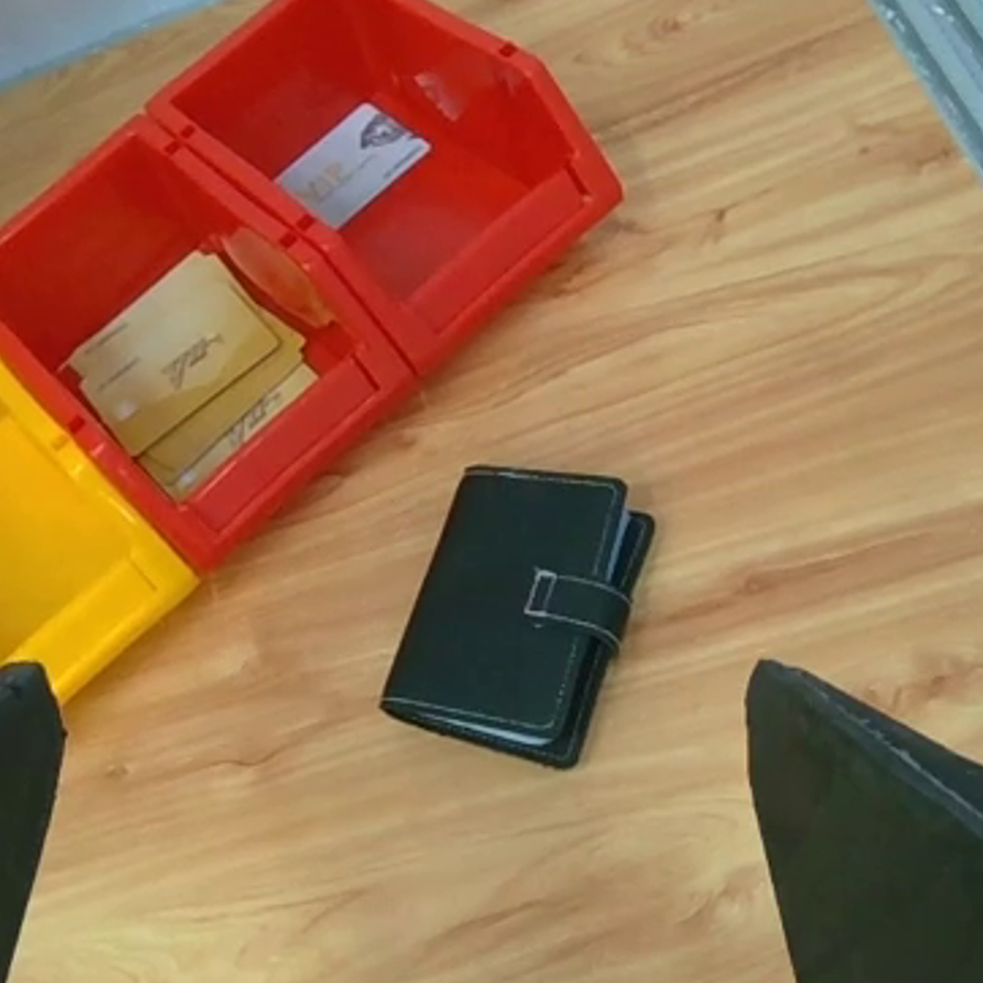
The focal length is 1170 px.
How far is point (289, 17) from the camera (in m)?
0.535
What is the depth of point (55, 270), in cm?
53.9
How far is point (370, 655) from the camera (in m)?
0.465
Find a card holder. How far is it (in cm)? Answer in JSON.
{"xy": [520, 609], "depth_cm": 43.1}
